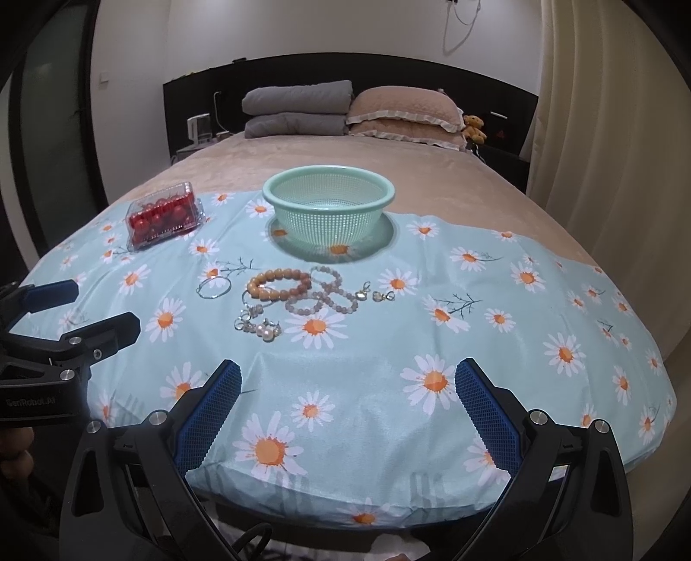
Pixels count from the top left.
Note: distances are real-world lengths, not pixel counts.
Going straight from the spot at x=466, y=211 to the spot at x=427, y=493 covers 54.4 centimetres.
In this photo, of the spot at x=466, y=211 and the spot at x=172, y=126, the more distant one is the spot at x=172, y=126.
The depth at the spot at x=232, y=500 is 16.3 centimetres.
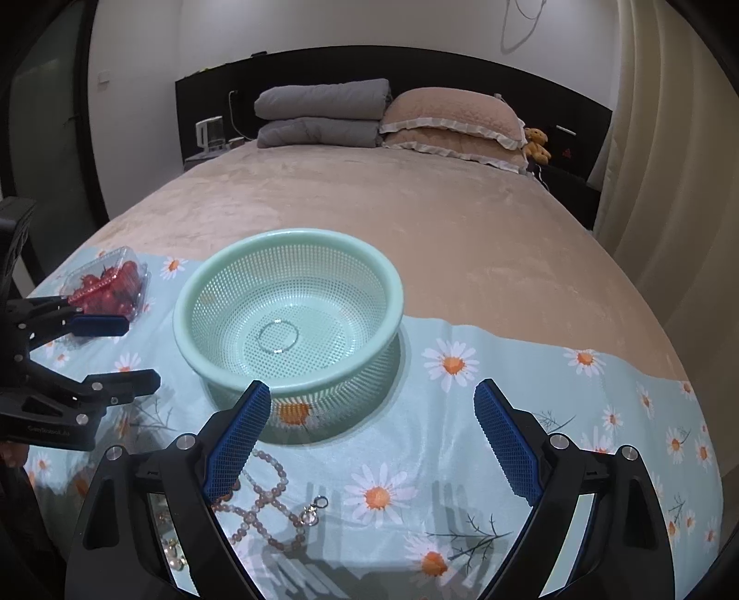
Going straight from the spot at x=190, y=344 to the spot at x=272, y=385 covers 8.2 centimetres.
In this photo, of the spot at x=291, y=210 and the spot at x=494, y=355, the more distant one is the spot at x=291, y=210.
The depth at the spot at x=369, y=352 is 19.4 centimetres.
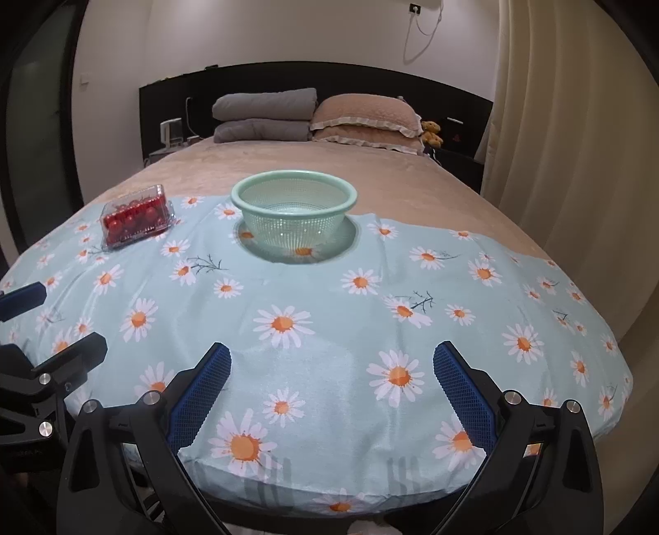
Going straight from the spot at x=240, y=137 to the spot at x=423, y=224 covers 129.2 centimetres.
In this photo, of the spot at x=240, y=137 and the spot at x=209, y=309, the more distant one is the spot at x=240, y=137.
The depth at the spot at x=279, y=76 is 140.2 centimetres.
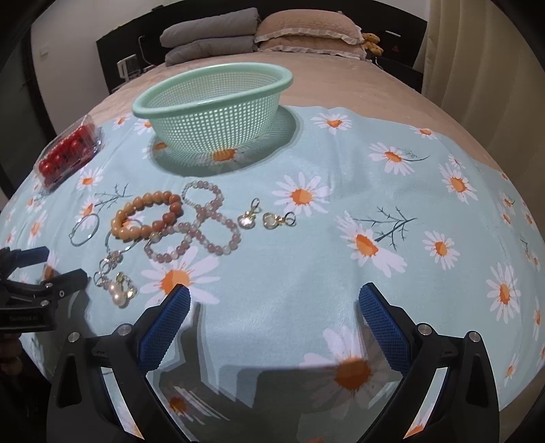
Going straight from the spot at x=352, y=258 to the spot at x=343, y=200 covers 6.0 centimetres.
In this photo, of the spot at x=352, y=258 and the spot at x=394, y=147, the more distant one is the spot at x=394, y=147.
The depth at the spot at x=356, y=217 is 17.2 centimetres.
